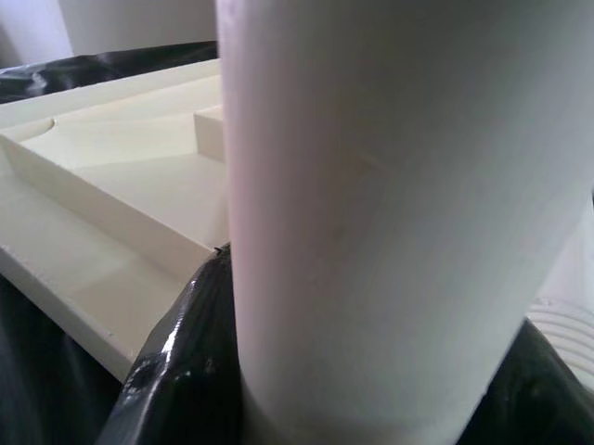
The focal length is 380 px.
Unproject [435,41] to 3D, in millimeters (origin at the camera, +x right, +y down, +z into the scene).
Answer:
(15, -19, 41)

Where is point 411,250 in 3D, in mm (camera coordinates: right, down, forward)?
(16, 5, 52)

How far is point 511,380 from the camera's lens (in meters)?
0.058

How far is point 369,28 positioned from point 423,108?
11 millimetres

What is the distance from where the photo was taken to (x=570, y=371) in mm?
59

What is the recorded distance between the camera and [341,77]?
4.6cm

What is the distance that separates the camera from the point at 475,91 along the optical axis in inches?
1.70

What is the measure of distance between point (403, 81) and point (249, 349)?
0.044 meters

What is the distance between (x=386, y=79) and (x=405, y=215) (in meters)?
0.017

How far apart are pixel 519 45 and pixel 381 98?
1.6 cm

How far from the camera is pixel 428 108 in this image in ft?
0.145

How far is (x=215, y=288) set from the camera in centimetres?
6.6

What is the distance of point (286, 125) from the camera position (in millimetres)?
51

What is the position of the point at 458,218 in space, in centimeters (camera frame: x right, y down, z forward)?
(2.1, 0.0, 5.0)

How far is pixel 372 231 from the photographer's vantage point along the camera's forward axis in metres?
0.051

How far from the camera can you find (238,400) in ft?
0.198
